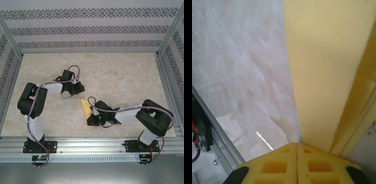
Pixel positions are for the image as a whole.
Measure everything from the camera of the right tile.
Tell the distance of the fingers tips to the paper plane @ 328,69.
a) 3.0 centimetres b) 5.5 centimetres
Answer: b)
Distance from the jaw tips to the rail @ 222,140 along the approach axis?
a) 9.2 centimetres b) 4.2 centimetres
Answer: a)
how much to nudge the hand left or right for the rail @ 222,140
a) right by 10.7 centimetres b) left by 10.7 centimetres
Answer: b)
